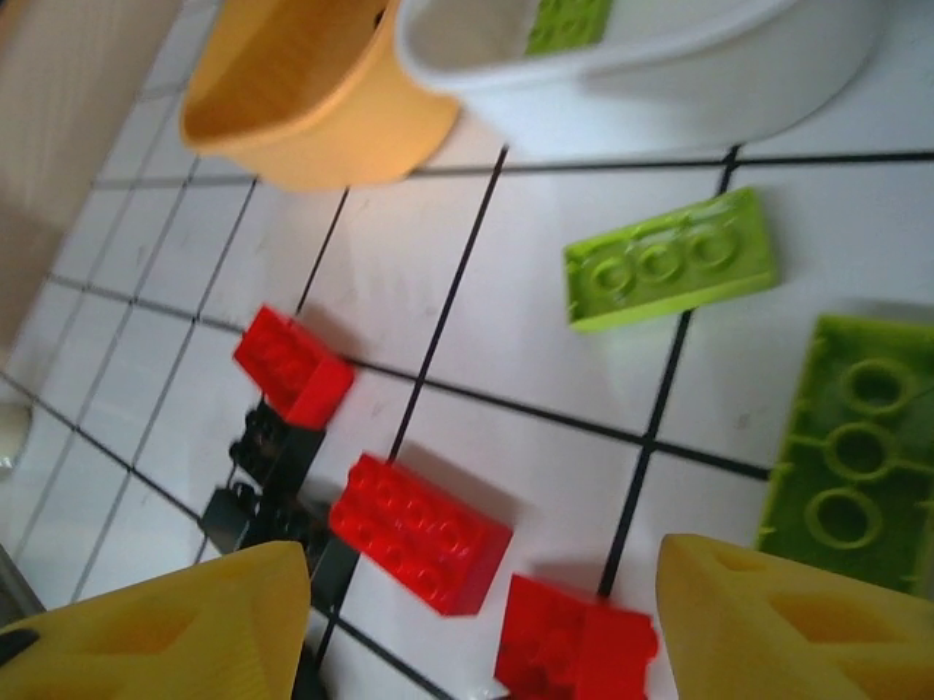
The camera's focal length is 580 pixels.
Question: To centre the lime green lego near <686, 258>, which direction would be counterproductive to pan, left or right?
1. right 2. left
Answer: 2.

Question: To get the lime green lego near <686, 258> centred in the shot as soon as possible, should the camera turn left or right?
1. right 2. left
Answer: 1.

